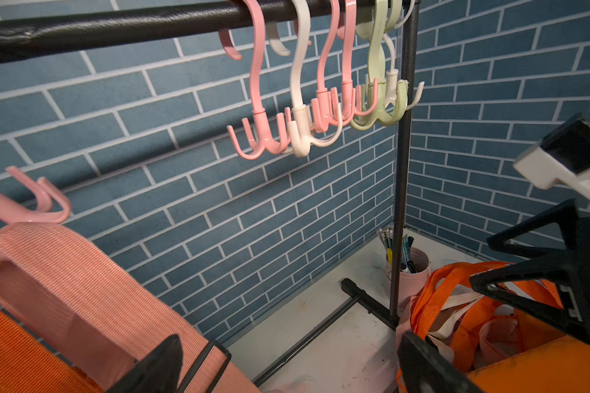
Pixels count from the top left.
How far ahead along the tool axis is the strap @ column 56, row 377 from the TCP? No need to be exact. 0.03 metres in the pointing direction.
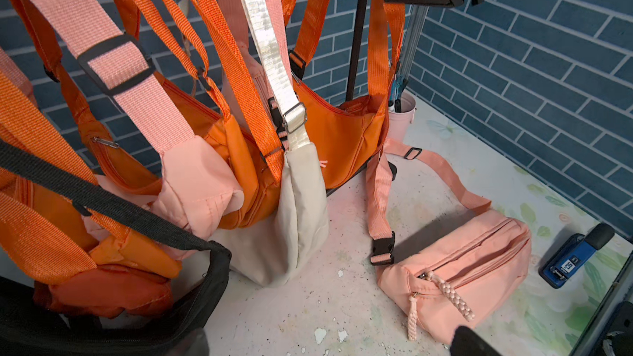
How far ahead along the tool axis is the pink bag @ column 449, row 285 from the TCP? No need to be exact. 0.19 metres in the pointing direction.
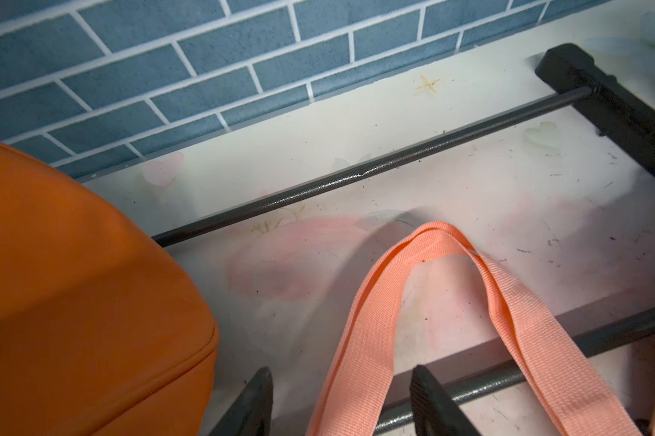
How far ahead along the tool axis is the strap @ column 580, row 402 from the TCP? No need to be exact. 0.02 metres in the pointing direction.
